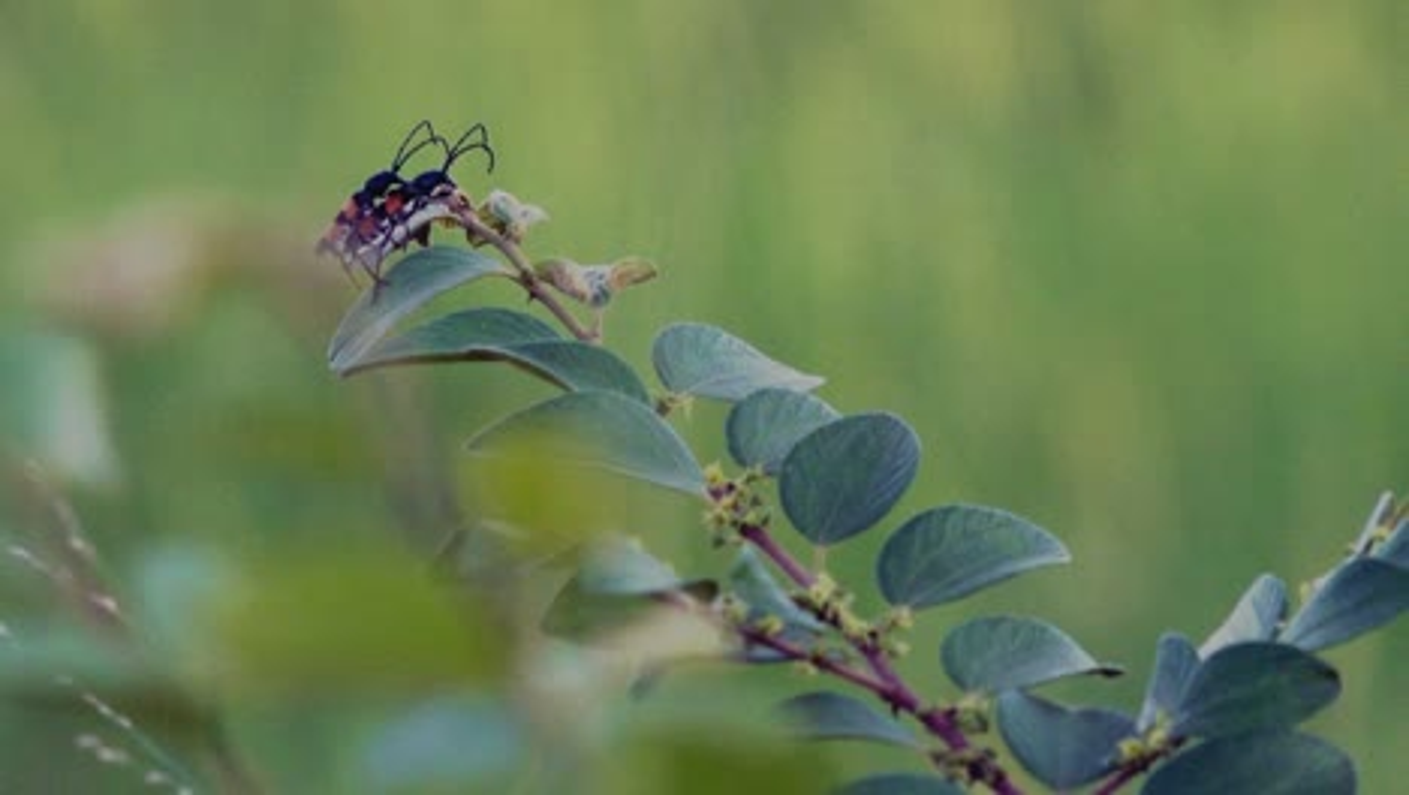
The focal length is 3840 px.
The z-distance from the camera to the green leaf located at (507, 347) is 34.8 centimetres.
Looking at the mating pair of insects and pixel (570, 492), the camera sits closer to pixel (570, 492).
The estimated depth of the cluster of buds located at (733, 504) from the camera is 35.6 centimetres.
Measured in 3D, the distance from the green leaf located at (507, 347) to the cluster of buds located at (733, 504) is 2.6 centimetres.
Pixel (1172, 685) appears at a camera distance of 34.8 centimetres.
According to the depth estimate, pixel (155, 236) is 29.9 centimetres from the camera.
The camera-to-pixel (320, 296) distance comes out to 28.2 centimetres.
